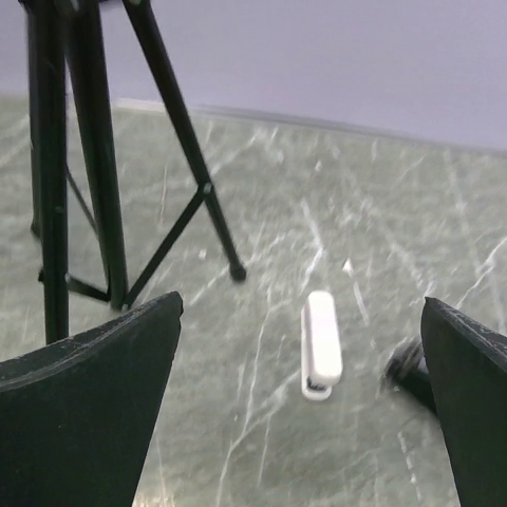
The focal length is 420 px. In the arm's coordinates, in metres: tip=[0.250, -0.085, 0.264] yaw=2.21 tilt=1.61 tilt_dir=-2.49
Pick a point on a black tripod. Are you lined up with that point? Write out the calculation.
Black tripod: at (62, 26)
Spot straight below the gripper: (220, 480)
Error right in the image ~ -0.119 m
Error up in the image ~ 0.110 m
Image right, in the arm's axes = (cos(yaw), sin(yaw)) = (cos(2.21), sin(2.21)) = (-0.597, 0.803)
Image up, in the arm's axes = (-sin(yaw), cos(yaw)) = (-0.803, -0.597)
Move = error right * image right + error up * image up = -0.119 * (-0.597, 0.803) + 0.110 * (-0.803, -0.597) = (-0.017, -0.161) m
New position = tip + move = (0.250, -0.085) + (-0.017, -0.161) = (0.233, -0.246) m
Length of the move = sqrt((-0.017)**2 + (-0.161)**2) = 0.162 m
Lined up (within 0.02 m)? 0.162 >= 0.02, so no
